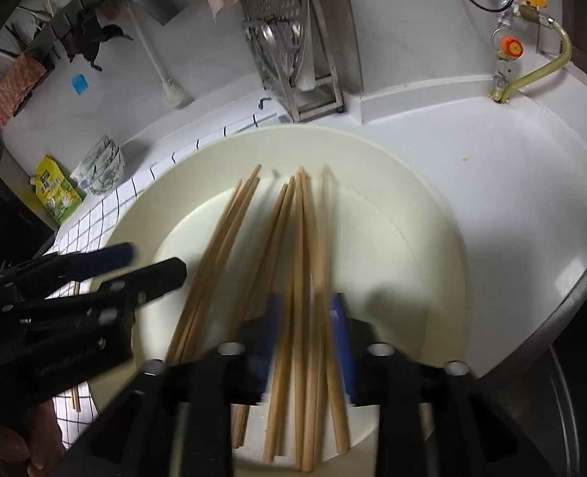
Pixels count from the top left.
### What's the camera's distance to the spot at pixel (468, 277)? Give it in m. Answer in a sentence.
In camera coordinates, the spot at pixel (468, 277) has a depth of 0.100 m.

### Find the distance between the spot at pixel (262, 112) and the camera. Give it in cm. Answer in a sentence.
The spot at pixel (262, 112) is at a depth of 33.3 cm.

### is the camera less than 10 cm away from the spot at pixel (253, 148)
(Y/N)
N

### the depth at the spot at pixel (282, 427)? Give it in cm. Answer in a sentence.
Along the camera's viewing axis, the spot at pixel (282, 427) is 13.0 cm out.

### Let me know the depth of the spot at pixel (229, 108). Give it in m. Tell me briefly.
The spot at pixel (229, 108) sits 0.459 m from the camera.

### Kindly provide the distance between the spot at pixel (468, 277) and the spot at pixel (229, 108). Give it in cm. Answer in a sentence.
The distance of the spot at pixel (468, 277) from the spot at pixel (229, 108) is about 51.2 cm.

